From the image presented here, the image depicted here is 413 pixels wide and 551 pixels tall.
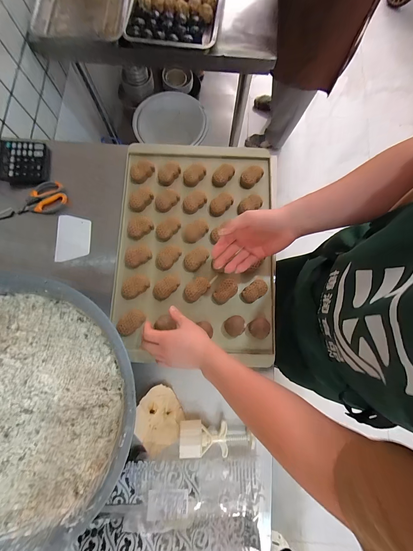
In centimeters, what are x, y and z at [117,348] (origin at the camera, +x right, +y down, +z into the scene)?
(-17.2, 14.1, 46.9)

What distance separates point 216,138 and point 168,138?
288 mm

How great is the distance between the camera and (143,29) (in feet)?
2.361

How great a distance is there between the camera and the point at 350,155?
1.689 m

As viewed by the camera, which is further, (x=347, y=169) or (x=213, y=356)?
(x=347, y=169)

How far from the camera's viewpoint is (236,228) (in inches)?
17.48

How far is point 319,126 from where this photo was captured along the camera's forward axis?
1654 mm

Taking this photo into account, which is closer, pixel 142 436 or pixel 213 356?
pixel 213 356

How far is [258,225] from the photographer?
0.437m

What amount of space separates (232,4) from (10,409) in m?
1.303

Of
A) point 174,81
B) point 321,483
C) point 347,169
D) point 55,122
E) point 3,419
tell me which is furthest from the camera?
point 347,169

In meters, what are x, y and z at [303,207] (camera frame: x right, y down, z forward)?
(0.170, -0.119, 0.424)

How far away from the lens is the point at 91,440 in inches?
19.26

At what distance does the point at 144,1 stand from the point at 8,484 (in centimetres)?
126.2

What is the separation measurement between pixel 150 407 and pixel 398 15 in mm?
2367

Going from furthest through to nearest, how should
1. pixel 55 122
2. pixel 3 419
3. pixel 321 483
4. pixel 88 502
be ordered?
pixel 55 122
pixel 3 419
pixel 88 502
pixel 321 483

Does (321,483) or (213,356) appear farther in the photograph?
(213,356)

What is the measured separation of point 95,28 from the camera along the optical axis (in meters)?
0.760

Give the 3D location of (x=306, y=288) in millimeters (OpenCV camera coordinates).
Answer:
(212, 27, 514)

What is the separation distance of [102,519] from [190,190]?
77.2cm

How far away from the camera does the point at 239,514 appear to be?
49.8cm

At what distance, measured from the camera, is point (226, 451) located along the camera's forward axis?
0.527 meters

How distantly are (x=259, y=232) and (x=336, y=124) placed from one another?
69.27 inches
